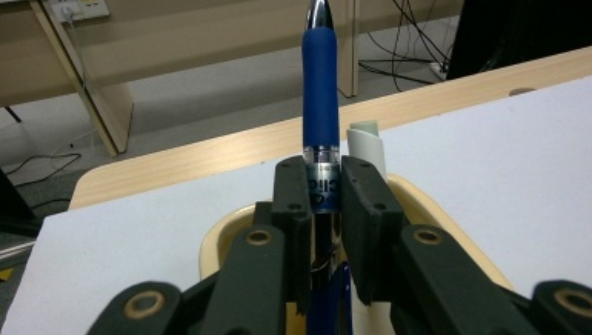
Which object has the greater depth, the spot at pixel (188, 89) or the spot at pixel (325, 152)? spot at pixel (188, 89)
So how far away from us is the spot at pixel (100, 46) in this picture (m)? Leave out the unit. 1.31
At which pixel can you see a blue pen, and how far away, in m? (320, 92), 0.09 metres
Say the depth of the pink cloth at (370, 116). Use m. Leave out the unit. not visible
